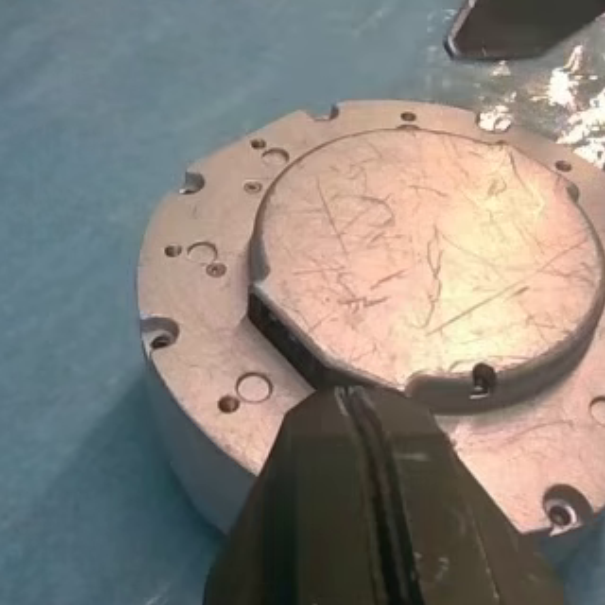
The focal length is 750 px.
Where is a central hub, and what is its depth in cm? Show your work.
Pixel: (432, 263)
Endpoints: (254, 234), (603, 304)
Apparent size = sqrt((603 - 254)^2 + (304 - 234)^2) = 356 px
Physical size ≈ 5.7 cm
Distance = focal length * physical size / apparent size = 750 * 5.7 / 356 = 12.0 cm
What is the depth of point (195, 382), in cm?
11.2
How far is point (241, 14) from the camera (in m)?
0.27
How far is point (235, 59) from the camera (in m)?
0.25
